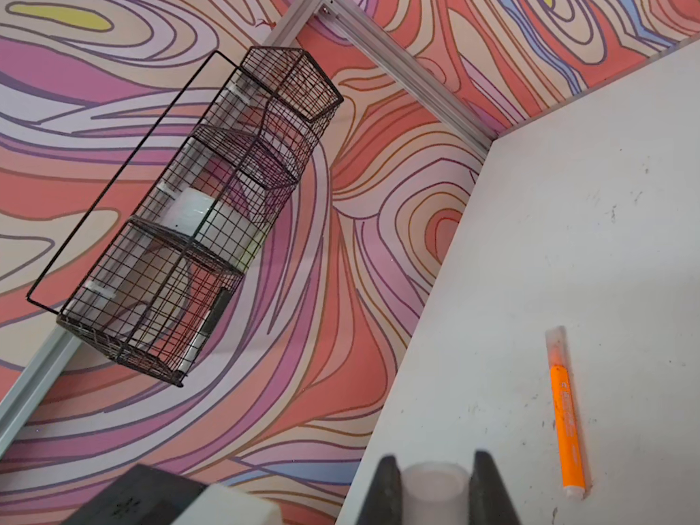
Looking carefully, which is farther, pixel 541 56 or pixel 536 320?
pixel 541 56

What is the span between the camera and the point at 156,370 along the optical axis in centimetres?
51.3

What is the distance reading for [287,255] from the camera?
68.7 cm

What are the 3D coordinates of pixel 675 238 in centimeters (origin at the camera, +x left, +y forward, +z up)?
(-27.3, 34.3, 1.8)

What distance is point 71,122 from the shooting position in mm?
606

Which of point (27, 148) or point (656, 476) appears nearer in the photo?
point (656, 476)

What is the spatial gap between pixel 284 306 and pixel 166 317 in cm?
14.6

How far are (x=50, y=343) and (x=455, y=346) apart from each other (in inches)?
17.40

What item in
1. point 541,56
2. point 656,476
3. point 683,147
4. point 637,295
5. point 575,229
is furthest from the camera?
point 541,56

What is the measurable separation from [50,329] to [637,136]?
68.0cm

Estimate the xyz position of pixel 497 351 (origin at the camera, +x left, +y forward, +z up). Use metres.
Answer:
(-0.161, 0.485, -0.089)

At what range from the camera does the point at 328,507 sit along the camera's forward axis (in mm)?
675

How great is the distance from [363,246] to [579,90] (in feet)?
1.301

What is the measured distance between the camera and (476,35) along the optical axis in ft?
2.107

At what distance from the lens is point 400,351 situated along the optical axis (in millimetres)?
736

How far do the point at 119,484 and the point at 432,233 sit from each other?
676mm

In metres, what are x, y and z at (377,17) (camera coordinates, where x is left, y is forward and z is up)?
(-0.047, 0.722, 0.377)

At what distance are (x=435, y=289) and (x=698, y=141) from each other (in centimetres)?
39.4

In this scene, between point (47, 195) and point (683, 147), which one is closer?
point (683, 147)

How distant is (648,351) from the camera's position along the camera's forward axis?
12.66 inches

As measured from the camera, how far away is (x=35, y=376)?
0.559 metres

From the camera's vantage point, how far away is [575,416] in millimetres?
357

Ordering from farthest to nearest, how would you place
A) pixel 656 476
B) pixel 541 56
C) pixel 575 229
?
pixel 541 56 > pixel 575 229 > pixel 656 476
